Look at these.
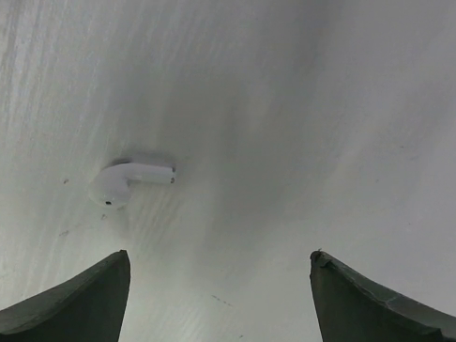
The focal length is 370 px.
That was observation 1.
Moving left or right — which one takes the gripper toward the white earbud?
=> left
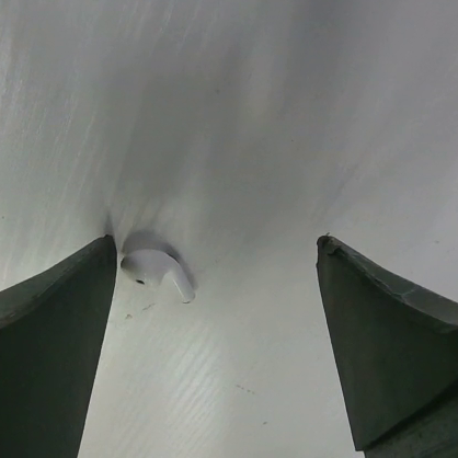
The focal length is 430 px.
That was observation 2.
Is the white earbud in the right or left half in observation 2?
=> left
